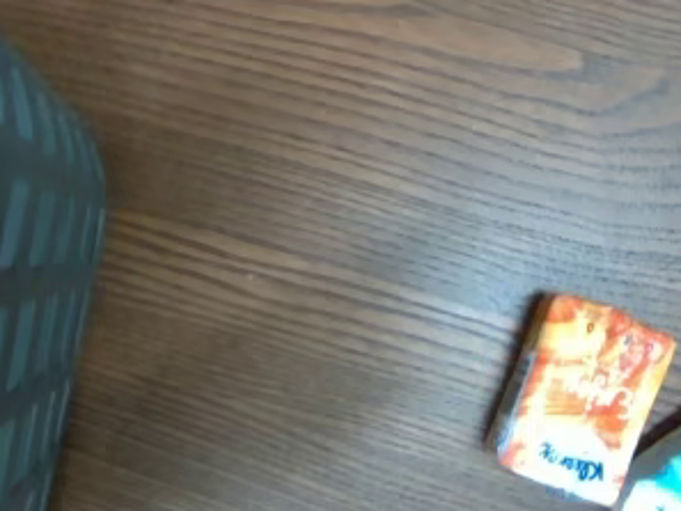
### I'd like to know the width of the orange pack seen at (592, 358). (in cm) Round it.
5 cm.

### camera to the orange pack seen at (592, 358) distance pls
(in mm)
305 mm.

